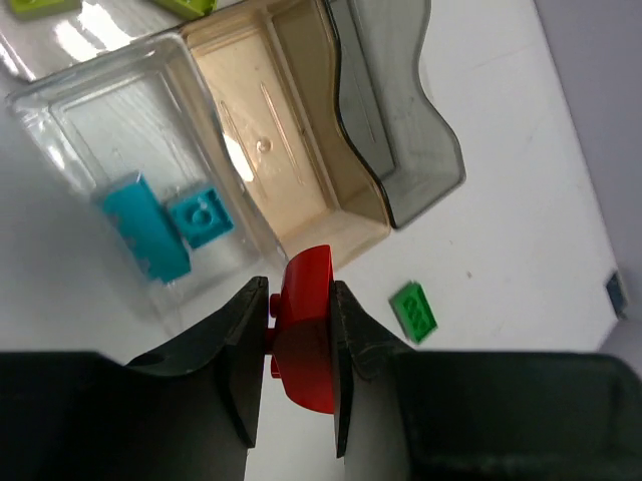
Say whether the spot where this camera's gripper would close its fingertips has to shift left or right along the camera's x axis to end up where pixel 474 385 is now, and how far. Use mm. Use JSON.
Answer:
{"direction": "right", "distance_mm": 18}

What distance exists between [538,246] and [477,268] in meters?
0.109

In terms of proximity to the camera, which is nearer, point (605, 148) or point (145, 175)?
point (145, 175)

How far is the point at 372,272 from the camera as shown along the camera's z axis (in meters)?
0.367

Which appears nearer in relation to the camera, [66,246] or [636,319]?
[66,246]

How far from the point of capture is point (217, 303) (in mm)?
299

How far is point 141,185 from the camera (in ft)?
0.722

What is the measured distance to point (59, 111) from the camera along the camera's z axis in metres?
0.221

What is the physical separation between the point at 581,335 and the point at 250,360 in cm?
68.4

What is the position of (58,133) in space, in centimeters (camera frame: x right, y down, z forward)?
(-14.6, -6.4, 22.4)

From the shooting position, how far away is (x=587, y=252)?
55.5 centimetres

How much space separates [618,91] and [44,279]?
1.727ft

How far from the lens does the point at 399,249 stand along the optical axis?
37.6cm

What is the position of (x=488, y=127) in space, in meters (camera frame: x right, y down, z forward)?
(0.175, -0.117, 0.393)

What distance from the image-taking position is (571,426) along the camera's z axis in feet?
0.098

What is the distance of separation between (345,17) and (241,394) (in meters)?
0.285

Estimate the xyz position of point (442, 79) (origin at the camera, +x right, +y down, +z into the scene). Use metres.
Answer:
(0.115, -0.147, 0.349)

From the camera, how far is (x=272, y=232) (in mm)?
241

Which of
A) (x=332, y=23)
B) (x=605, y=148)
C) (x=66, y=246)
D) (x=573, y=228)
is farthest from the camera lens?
(x=573, y=228)

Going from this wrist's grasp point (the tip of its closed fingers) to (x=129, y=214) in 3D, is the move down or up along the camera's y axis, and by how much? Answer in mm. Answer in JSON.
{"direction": "up", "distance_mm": 33}

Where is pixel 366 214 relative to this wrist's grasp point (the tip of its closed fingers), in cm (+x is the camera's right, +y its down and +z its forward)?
(4.5, -3.9, 14.3)

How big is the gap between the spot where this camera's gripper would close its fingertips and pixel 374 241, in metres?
0.134

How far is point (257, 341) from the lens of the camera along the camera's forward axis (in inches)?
4.51

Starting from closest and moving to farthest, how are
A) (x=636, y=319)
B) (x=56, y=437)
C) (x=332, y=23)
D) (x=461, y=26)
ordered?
(x=56, y=437) < (x=332, y=23) < (x=461, y=26) < (x=636, y=319)

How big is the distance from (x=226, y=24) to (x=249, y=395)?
0.730 ft

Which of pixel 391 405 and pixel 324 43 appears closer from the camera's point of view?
pixel 391 405

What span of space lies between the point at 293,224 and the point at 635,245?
1.739ft
